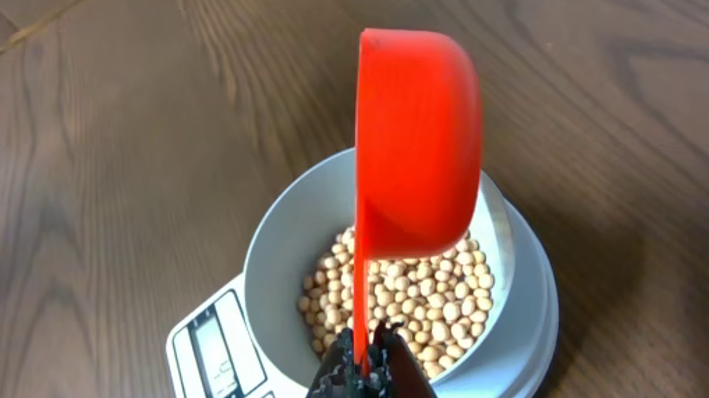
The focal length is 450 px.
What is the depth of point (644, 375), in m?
0.21
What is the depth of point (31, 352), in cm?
35.8
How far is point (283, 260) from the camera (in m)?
0.23
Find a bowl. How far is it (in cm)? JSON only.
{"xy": [311, 210], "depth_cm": 23.6}
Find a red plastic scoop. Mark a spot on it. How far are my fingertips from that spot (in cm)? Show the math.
Where the fingertips would meet: at (354, 379), depth ≈ 9.5 cm
Red plastic scoop: at (419, 123), depth ≈ 9.9 cm
Ahead = object depth - fingertip depth = 9.9 - 9.5 = 0.4 cm
Right of the fingertips ≈ 1.4 cm
Down from the fingertips ≈ -5.5 cm
Total distance = √(ahead² + right² + down²) = √(0.4² + 1.4² + (-5.5)²) = 5.7 cm
